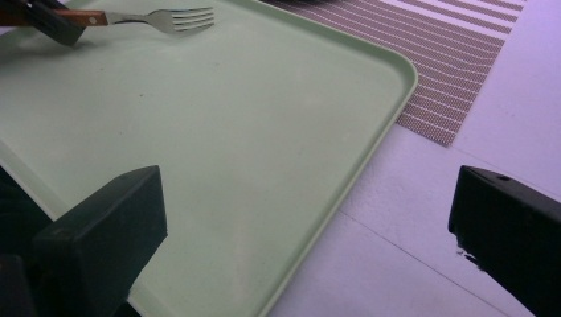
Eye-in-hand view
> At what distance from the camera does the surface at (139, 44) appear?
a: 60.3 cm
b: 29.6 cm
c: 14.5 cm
b: 29.6 cm
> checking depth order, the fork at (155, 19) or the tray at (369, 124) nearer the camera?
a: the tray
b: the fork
a: the tray
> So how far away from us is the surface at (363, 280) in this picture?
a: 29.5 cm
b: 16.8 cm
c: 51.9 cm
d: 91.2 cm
b: 16.8 cm
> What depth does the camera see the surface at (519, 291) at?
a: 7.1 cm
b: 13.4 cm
a: 7.1 cm
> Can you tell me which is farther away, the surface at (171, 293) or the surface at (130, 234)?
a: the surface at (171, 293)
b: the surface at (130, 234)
a: the surface at (171, 293)
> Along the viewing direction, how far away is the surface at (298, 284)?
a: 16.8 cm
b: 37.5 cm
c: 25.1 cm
a: 16.8 cm
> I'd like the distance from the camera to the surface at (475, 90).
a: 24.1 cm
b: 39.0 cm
a: 24.1 cm
